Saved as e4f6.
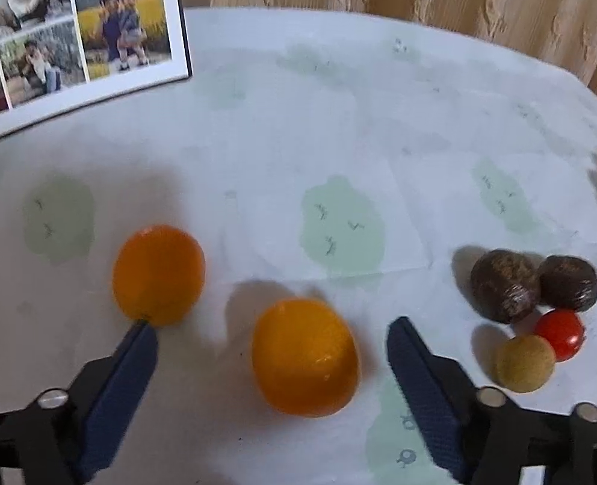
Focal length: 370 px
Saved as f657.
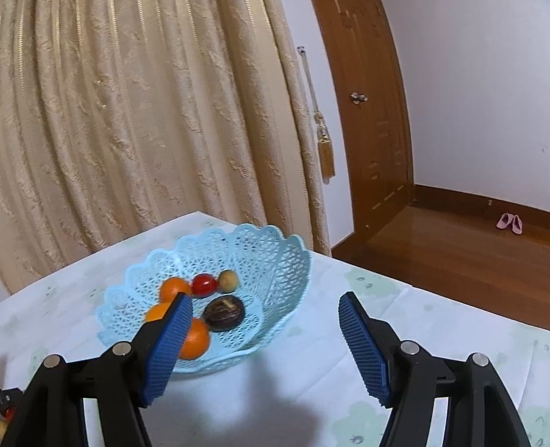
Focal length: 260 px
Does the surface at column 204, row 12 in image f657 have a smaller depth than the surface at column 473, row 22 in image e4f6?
No
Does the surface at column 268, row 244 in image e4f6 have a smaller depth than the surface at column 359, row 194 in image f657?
Yes
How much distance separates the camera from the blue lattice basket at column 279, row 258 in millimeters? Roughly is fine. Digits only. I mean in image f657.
278
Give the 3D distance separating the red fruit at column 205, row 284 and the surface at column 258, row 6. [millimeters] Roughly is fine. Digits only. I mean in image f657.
980
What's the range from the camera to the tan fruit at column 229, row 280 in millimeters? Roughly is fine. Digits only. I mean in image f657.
278
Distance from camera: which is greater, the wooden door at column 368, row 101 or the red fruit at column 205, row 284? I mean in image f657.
wooden door
